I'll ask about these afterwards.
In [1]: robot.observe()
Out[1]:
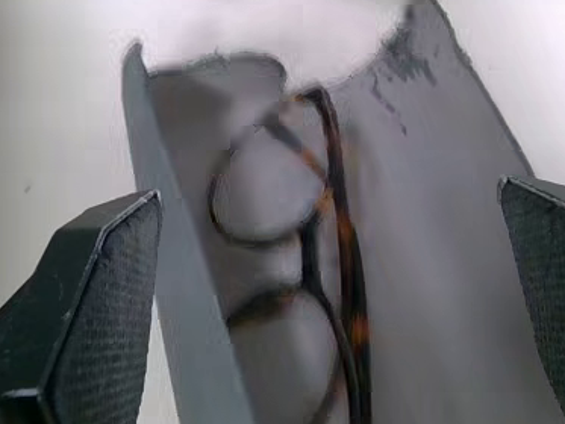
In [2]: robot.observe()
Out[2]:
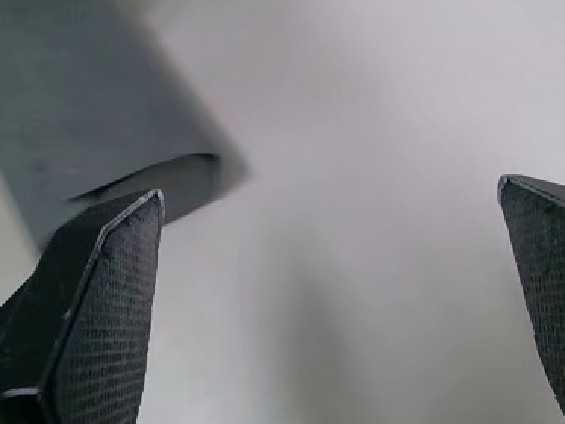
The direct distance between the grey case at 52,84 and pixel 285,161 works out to 0.082 meters.
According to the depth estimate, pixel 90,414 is 0.067 meters from the camera.
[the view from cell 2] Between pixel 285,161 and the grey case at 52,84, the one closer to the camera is the grey case at 52,84.
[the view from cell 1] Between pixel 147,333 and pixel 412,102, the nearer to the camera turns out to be pixel 147,333.
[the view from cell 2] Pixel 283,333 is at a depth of 0.180 meters.
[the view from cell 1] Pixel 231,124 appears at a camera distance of 0.213 meters.
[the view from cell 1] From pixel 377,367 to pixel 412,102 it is 0.101 meters.
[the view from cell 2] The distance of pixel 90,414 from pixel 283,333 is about 0.116 meters.
